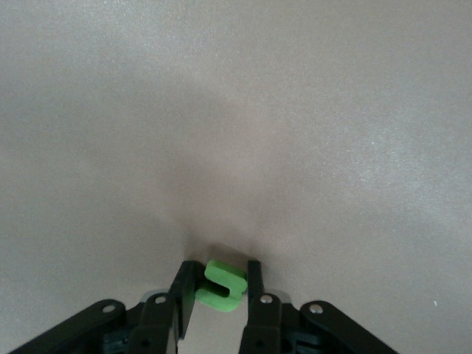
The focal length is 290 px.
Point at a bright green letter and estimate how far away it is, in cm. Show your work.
Pixel: (223, 286)
Edges: (214, 308), (231, 265)
Apparent size = sqrt((231 - 214)^2 + (308 - 265)^2) = 46 px
True size ≈ 2.5 cm
Distance from the camera = focal length * true size / apparent size = 290 * 2.5 / 46 = 15.8 cm
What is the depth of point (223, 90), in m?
0.140
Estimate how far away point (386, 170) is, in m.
0.143
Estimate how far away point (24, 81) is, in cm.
14.3
